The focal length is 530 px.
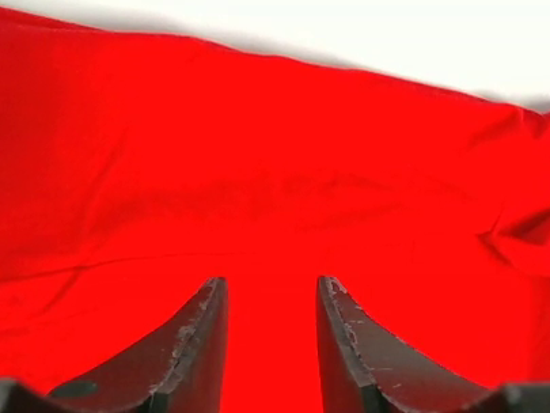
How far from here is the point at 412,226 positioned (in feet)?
1.115

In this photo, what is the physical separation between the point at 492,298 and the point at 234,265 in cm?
25.7

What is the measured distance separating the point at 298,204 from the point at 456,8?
0.185m

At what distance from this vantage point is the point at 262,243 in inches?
10.41

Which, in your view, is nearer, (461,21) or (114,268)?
(114,268)

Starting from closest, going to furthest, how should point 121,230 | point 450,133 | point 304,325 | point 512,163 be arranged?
point 121,230 → point 304,325 → point 450,133 → point 512,163

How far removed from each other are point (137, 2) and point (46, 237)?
0.100 metres

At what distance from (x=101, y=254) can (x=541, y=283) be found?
1.319ft

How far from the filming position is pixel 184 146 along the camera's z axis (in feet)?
0.748

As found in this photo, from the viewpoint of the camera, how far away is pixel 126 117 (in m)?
0.210

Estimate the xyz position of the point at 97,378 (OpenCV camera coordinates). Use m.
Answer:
(-0.027, 0.026, 0.079)

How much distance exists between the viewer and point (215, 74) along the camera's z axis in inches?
9.15

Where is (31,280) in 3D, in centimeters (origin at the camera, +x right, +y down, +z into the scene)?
(-9.0, 2.7, 19.4)

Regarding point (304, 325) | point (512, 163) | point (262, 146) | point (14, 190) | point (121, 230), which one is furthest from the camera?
point (512, 163)

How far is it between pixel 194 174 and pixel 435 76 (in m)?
0.192

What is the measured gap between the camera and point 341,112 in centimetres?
28.4

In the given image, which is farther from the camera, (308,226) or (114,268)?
(308,226)

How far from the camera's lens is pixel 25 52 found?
0.605 ft

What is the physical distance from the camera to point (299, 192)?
0.274 meters

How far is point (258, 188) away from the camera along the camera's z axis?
25.7 cm

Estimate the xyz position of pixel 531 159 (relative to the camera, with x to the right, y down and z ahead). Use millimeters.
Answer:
(202, -37, 417)

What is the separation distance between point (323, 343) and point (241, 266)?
13.7 centimetres
